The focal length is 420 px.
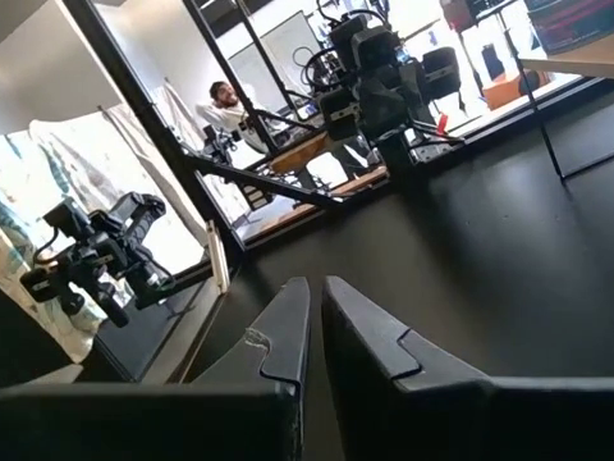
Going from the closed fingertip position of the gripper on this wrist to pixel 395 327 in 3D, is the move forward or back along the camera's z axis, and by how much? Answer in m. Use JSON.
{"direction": "back", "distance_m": 0.032}

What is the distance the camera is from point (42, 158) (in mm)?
2995

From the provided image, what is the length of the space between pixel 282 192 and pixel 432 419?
0.761m

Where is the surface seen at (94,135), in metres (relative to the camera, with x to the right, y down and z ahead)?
(-1.798, -0.804, 3.392)

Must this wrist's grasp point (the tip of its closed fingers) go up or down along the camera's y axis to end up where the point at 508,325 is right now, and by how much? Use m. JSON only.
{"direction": "down", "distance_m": 0.058}

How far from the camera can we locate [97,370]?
2.632m

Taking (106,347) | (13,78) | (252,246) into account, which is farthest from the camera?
(13,78)

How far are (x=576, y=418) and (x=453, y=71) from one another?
59.2 centimetres

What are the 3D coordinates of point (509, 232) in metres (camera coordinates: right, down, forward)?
(0.216, 0.002, 0.457)

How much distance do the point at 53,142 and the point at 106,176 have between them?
1.554 ft

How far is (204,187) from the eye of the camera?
2.640ft

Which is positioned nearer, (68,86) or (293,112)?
(293,112)

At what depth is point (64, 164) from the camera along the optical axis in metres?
3.215

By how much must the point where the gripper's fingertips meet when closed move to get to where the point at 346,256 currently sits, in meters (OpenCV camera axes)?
(0.051, 0.020, 0.500)

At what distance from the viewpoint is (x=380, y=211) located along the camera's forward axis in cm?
69.7

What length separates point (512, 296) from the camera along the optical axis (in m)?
0.369

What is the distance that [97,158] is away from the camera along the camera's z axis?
11.206ft

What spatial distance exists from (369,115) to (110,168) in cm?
340.4

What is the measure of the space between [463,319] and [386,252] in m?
0.192

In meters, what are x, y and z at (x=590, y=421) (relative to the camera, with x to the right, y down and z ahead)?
(0.024, 0.016, 0.037)

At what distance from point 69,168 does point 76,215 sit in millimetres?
2935

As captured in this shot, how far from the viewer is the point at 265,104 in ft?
8.343

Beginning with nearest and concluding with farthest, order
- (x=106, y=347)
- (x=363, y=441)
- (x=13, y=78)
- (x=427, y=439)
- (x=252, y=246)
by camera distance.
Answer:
(x=427, y=439) < (x=363, y=441) < (x=252, y=246) < (x=106, y=347) < (x=13, y=78)

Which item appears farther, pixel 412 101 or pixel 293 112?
pixel 293 112

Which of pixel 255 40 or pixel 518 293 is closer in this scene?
pixel 518 293

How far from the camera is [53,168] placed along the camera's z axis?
304.4cm

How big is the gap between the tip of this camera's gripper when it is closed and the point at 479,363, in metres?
0.261
